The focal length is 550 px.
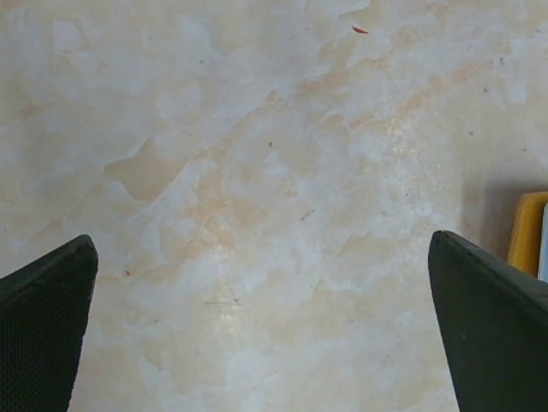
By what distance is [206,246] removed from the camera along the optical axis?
30.5 centimetres

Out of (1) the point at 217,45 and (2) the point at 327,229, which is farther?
(2) the point at 327,229

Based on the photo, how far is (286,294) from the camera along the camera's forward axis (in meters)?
0.317

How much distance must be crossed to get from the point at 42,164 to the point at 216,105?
9.6 centimetres

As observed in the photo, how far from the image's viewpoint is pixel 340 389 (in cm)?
33.1

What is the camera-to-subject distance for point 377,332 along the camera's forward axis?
1.080 ft

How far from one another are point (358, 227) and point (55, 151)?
17.0 centimetres

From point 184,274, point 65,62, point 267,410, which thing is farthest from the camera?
point 267,410

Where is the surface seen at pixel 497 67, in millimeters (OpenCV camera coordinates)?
(129, -80, 315)

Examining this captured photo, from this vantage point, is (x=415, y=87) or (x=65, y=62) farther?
(x=415, y=87)

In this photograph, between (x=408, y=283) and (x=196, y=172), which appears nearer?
(x=196, y=172)

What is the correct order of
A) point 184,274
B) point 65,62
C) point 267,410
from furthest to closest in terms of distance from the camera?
point 267,410 > point 184,274 > point 65,62

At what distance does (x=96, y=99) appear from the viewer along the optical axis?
0.283 meters

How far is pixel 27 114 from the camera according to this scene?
10.97 inches

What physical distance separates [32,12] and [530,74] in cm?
27.7

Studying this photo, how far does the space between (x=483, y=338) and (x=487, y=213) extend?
0.761ft

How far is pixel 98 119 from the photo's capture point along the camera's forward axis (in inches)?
11.21

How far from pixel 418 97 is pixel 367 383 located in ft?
0.555

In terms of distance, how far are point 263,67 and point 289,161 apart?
5.3cm

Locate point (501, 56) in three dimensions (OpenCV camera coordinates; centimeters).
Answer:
(13.1, -8.6, 31.5)

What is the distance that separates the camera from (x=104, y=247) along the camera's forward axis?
0.970 ft

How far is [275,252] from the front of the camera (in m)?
0.312

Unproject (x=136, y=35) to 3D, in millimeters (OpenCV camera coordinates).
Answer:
(-72, -89, 281)
